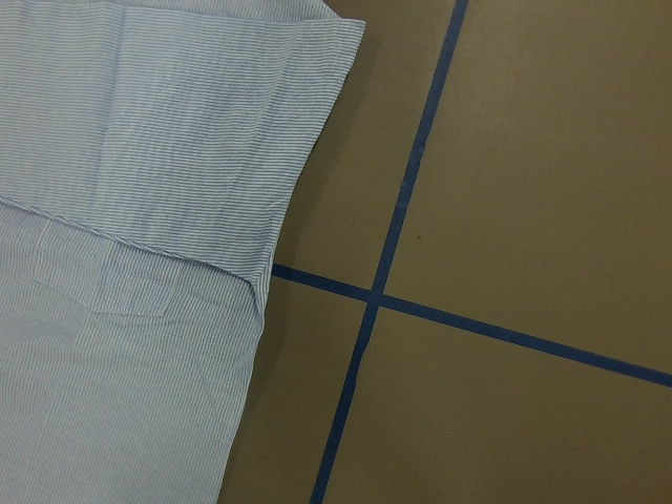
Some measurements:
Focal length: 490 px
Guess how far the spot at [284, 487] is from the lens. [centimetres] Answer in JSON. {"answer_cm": 38.9}
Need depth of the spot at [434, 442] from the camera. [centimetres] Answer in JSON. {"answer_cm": 38.9}
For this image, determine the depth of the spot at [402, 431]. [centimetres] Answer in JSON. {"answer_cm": 38.9}
